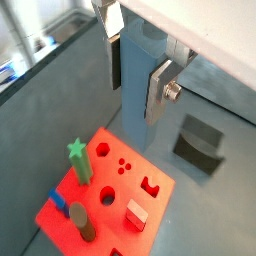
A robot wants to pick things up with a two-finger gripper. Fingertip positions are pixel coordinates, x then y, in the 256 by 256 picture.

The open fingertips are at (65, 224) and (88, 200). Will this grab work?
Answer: Yes

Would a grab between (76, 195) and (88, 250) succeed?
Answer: Yes

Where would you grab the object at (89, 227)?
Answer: [[70, 233], [92, 208]]

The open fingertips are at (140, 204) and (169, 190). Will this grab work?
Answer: No

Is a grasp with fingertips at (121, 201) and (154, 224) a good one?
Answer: Yes

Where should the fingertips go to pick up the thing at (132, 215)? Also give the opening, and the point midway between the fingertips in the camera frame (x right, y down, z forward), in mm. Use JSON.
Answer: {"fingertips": [[119, 222], [151, 208]], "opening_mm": 71, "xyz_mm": [22, 134, 322]}

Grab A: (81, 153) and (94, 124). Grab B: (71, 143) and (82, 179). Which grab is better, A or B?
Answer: B

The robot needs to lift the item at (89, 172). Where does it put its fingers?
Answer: [[66, 165], [92, 150]]

